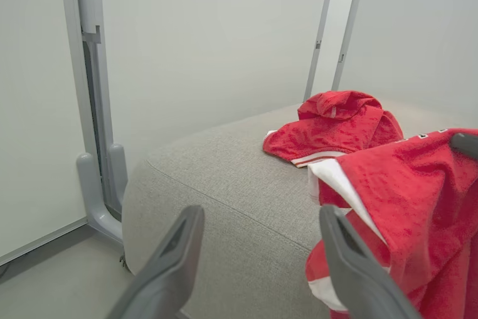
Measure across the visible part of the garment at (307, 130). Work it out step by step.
Real span ≈ 18.6 cm
Edges: (263, 143), (383, 109)
Span in pixels = sqrt((383 - 263)^2 + (143 - 109)^2) = 125 px
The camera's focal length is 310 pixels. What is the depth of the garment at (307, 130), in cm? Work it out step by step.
Depth = focal length * real span / span in pixels = 310 * 18.6 / 125 = 46.1 cm
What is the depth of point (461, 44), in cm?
114.8
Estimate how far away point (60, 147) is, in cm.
63.0
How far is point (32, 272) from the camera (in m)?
0.67
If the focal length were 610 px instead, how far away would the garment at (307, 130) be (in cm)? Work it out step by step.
Depth = focal length * real span / span in pixels = 610 * 18.6 / 125 = 90.8 cm
